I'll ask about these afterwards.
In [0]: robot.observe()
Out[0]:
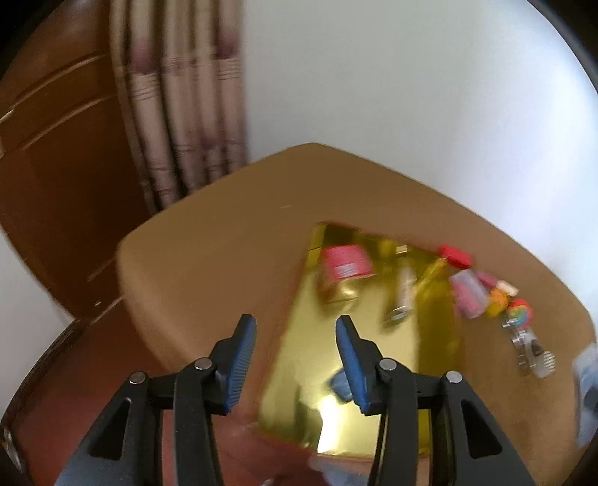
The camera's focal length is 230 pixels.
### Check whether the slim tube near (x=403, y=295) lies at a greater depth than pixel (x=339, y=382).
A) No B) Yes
B

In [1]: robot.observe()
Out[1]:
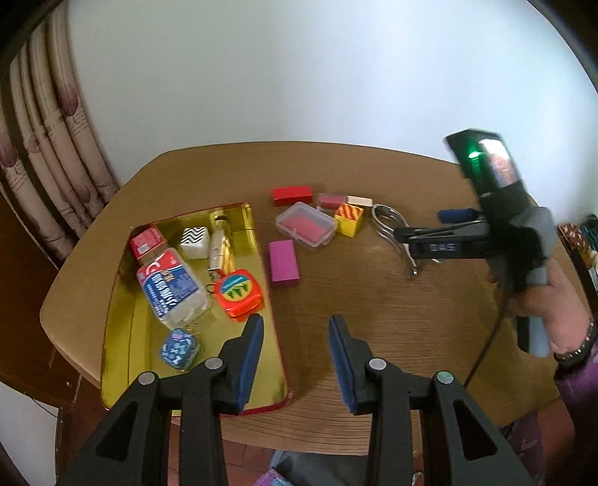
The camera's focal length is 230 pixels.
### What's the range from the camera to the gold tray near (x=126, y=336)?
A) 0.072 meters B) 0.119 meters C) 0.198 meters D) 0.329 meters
C

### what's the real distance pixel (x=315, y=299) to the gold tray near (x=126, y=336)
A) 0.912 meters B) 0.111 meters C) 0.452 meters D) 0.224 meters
D

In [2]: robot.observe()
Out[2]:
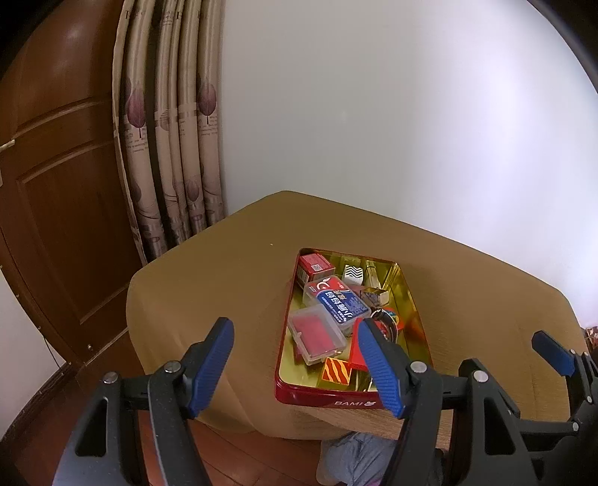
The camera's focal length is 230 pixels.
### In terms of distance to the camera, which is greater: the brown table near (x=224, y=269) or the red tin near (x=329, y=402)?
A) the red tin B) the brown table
B

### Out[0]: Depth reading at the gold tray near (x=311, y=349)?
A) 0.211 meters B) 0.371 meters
A

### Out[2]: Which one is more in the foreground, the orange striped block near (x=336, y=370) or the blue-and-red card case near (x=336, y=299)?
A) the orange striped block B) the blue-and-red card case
A

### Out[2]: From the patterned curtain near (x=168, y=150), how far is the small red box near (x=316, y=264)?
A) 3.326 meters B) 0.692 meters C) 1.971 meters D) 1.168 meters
B

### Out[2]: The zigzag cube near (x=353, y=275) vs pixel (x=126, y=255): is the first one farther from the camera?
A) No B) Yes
A

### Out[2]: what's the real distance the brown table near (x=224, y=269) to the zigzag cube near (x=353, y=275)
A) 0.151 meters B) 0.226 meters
B

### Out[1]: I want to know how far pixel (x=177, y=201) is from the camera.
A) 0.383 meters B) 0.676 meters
A

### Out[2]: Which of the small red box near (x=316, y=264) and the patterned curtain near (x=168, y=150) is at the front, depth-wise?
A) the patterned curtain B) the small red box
B

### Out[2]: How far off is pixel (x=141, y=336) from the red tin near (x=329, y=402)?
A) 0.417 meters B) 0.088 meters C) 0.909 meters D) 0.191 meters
A

